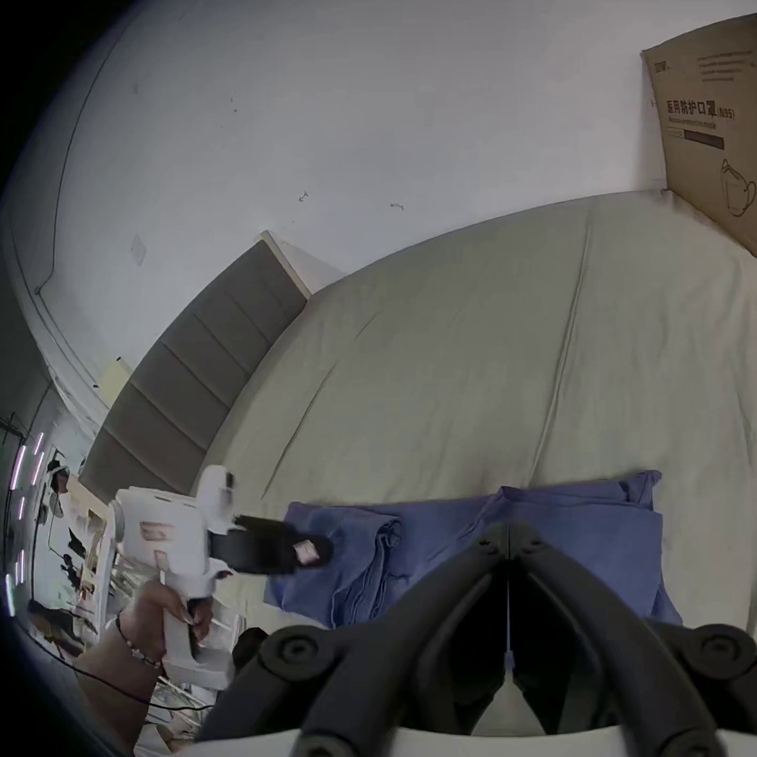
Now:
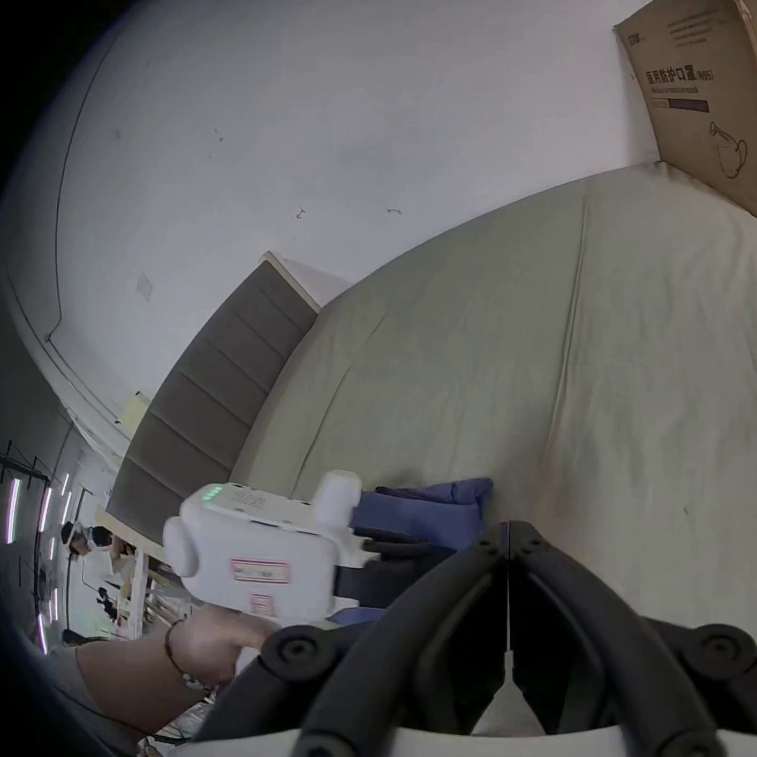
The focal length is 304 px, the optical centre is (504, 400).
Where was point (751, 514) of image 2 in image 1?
[724, 546]
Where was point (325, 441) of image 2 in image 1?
[306, 435]
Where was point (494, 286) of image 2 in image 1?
[492, 297]
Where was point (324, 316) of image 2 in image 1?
[313, 304]
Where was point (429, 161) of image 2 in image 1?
[439, 161]
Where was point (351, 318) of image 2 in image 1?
[342, 310]
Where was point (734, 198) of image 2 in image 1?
[736, 236]
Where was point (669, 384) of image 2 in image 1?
[656, 415]
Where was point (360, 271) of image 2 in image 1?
[355, 263]
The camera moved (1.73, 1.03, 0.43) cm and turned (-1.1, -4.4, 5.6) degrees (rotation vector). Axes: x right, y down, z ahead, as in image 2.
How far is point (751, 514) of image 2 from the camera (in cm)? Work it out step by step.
Same point in image 1: (724, 546)
Lens distortion: too large to triangulate
Depth ~ 18.3 cm
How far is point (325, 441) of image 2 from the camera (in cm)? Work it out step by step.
Same point in image 1: (306, 435)
Lens distortion: too large to triangulate
Depth ~ 49.8 cm
